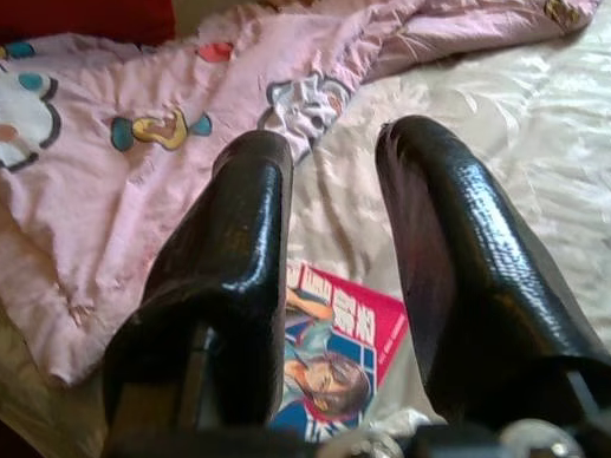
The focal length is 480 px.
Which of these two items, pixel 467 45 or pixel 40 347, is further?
pixel 467 45

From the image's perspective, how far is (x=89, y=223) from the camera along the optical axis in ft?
1.67

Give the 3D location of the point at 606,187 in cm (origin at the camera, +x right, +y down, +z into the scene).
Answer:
(34.4, -4.8, 51.8)

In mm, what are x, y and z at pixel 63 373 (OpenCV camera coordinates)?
(-196, 117, 396)

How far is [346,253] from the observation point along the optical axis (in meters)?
0.48

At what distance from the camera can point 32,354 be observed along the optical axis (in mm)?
431

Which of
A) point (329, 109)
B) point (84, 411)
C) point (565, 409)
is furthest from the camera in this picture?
point (329, 109)

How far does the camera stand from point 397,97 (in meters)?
0.69

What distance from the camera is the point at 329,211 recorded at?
1.717 ft

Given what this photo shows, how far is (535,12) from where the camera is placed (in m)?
0.77

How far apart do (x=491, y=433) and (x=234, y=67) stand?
26.65 inches

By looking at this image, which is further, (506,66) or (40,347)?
(506,66)

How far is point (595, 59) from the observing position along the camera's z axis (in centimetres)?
73.5

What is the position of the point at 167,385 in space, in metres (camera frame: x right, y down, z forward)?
(-0.020, 0.023, 0.070)

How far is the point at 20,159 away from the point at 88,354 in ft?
0.89

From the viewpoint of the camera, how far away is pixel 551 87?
68.3 cm

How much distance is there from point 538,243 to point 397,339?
332 millimetres

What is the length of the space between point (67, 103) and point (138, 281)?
316mm

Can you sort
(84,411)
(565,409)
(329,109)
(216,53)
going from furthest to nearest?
(216,53) > (329,109) > (84,411) > (565,409)

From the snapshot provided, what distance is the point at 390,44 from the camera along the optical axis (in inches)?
28.76

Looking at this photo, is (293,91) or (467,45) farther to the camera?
(467,45)

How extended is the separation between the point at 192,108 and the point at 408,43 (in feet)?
1.17

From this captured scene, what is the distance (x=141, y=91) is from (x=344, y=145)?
301 millimetres
